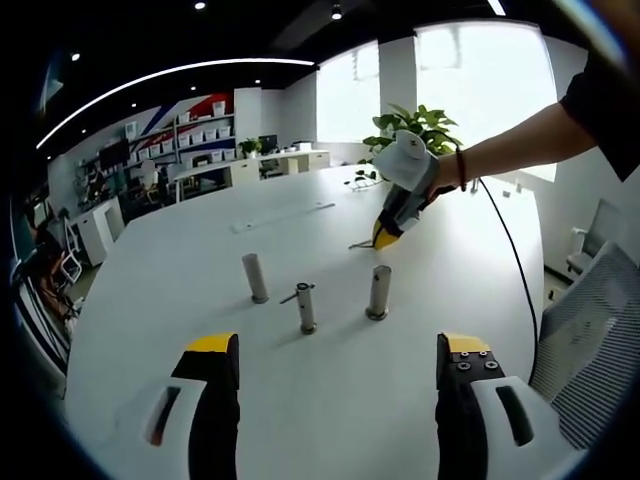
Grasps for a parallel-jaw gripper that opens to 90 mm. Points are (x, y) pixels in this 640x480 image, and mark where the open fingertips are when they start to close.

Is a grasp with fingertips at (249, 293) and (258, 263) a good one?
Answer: Yes

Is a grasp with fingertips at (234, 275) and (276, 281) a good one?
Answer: Yes

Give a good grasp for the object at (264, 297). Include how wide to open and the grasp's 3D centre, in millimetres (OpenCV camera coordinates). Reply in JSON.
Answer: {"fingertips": [[241, 289], [267, 266]], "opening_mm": 54, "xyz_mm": [-98, 42, 254]}

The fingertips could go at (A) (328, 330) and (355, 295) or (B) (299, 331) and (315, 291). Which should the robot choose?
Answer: B

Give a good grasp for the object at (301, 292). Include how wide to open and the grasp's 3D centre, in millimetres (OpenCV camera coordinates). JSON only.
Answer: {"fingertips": [[289, 327], [319, 293]], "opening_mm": 56, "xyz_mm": [-28, 67, 209]}

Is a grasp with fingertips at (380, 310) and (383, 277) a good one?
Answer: Yes

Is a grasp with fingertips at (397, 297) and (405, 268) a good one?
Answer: No

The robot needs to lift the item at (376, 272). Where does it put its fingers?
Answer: [[351, 289], [406, 296]]

